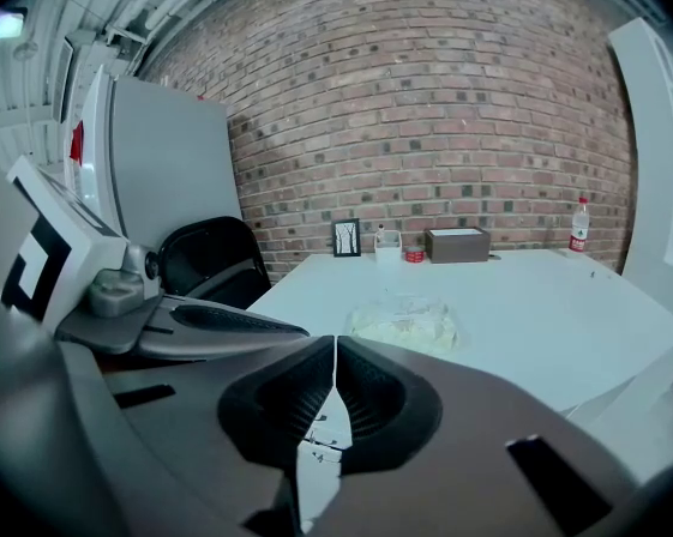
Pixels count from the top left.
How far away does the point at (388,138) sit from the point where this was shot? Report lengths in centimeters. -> 53.3 cm
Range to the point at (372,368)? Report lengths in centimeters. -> 7.4 cm
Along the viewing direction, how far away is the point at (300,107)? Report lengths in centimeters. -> 55.3 cm
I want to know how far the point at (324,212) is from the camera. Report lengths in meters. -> 0.721 m
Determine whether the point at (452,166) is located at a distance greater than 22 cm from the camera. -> yes
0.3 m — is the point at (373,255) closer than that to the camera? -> no
